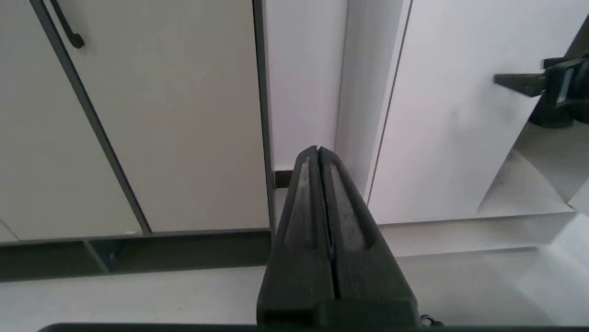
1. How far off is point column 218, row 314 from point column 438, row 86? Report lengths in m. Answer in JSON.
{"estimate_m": 0.573}
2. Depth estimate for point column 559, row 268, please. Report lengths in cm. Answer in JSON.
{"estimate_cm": 68.6}
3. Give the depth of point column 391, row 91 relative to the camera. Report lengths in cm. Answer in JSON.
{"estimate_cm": 43.2}
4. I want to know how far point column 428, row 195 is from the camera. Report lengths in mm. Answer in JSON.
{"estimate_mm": 578}
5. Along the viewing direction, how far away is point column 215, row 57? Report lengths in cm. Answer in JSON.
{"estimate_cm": 37.6}
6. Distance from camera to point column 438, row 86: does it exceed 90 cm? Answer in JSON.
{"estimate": false}
